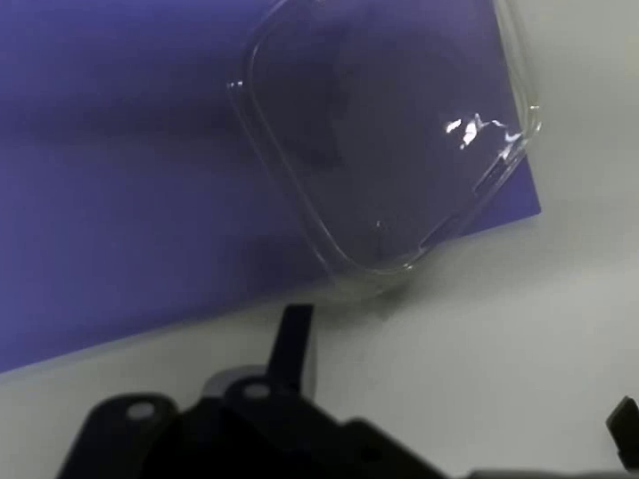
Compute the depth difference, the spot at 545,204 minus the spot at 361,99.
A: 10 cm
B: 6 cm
B
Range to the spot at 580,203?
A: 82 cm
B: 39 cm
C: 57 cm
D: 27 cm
B
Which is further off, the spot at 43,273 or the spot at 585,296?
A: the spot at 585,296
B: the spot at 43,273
A
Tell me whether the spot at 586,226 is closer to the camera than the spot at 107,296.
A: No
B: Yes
A
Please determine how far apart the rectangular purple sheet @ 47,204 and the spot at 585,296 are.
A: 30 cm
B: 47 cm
A
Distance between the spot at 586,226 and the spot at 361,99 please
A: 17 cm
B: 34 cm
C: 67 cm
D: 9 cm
A
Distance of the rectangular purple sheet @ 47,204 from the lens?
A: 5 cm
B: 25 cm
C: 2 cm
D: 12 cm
B
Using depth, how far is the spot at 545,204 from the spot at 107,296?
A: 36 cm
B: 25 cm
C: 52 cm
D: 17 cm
B
